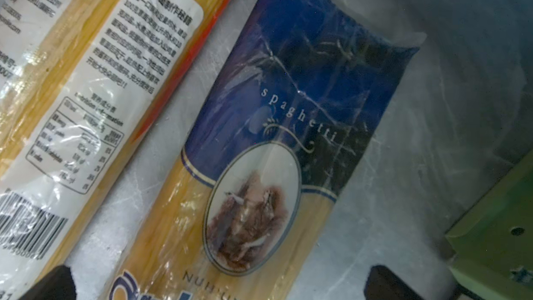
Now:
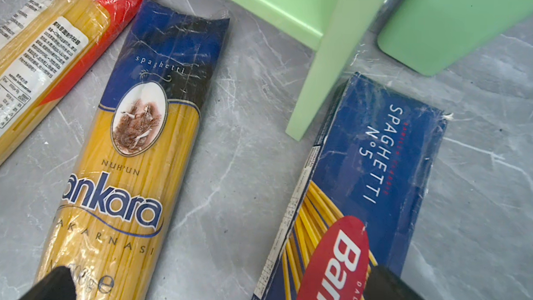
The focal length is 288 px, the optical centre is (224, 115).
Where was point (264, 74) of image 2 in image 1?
[425, 147]
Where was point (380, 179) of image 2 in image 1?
out of view
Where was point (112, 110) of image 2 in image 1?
[210, 184]
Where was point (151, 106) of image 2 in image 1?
[274, 193]
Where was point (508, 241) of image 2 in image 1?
out of view
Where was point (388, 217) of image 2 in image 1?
out of view
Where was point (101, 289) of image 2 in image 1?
out of view
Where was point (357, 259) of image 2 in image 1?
out of view
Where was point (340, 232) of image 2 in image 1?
out of view
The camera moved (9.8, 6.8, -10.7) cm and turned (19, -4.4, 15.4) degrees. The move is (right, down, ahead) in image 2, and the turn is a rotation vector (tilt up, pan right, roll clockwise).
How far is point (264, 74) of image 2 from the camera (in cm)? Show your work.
Same point in image 1: (425, 147)
Lens distortion: small
Corrected for the turn = (425, 147) rotated by (-19, 4.4, -15.4) degrees = (490, 187)
Shift in x = 490 - 264 = 226 px
Pixels from centre = 490 - 224 = 266 px
Depth = (focal length · move right - pixels from centre · move ahead) / shift = (288 · 9.8 - 266 · (-10.7)) / 226 = (2822.4 - (-2846.2)) / 226 = 5668.6 / 226 = 25.1 cm
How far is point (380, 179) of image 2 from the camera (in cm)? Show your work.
Same point in image 1: out of view, so can't triangulate
Depth ≈ 18.1 cm
